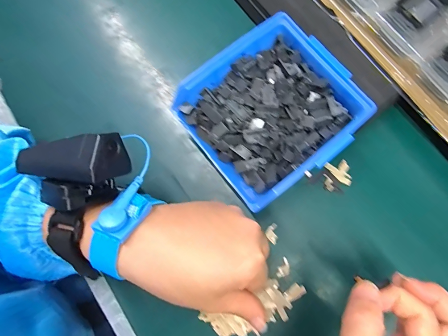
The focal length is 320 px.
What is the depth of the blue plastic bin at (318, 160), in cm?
29.3
